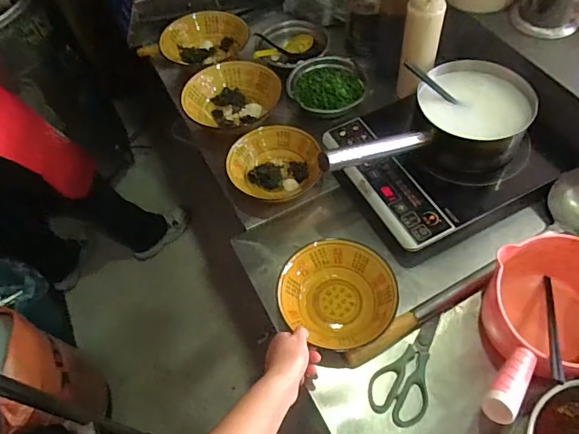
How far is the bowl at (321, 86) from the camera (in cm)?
91.2
